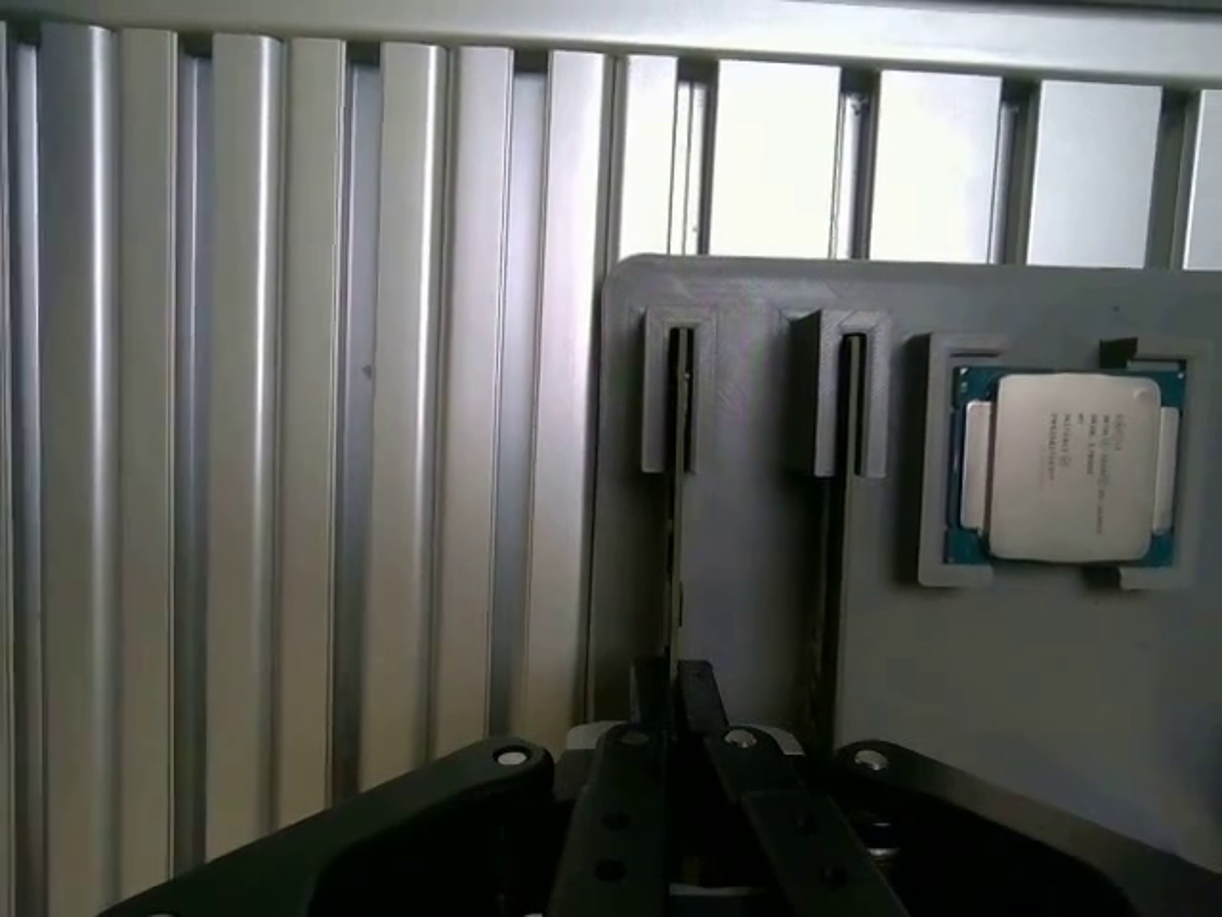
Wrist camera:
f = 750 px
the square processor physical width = 0.05 metres
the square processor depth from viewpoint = 0.17 metres
